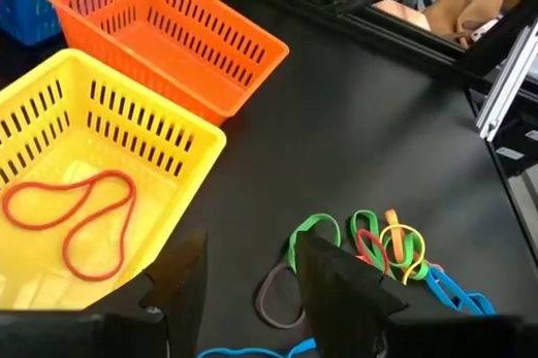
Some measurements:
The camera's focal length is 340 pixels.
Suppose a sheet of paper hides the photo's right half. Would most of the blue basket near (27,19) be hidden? no
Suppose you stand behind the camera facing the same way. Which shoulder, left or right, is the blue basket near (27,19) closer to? left
